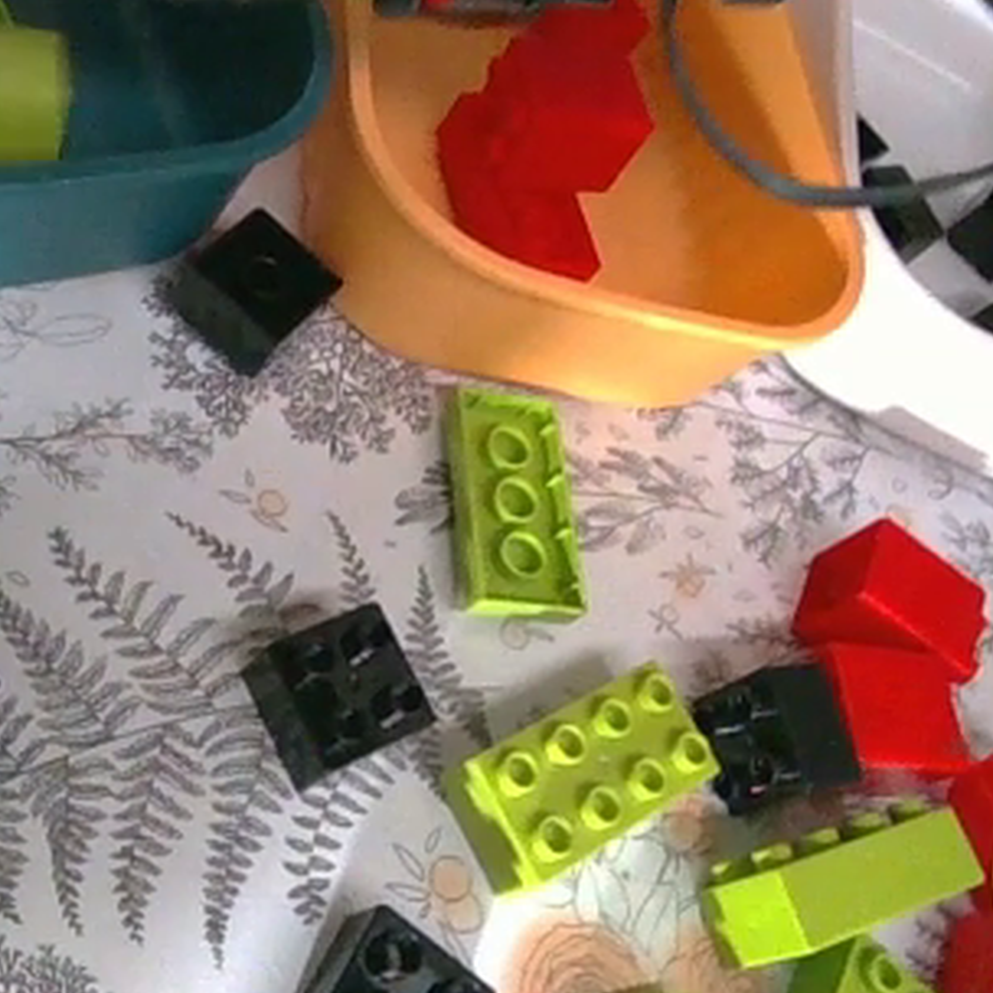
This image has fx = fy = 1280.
From the image, the width of the square black brick at column 334, row 687 is estimated at 3.6 centimetres.
Looking at the square black brick at column 334, row 687 and the orange tub, what sits nearer the lens is the square black brick.
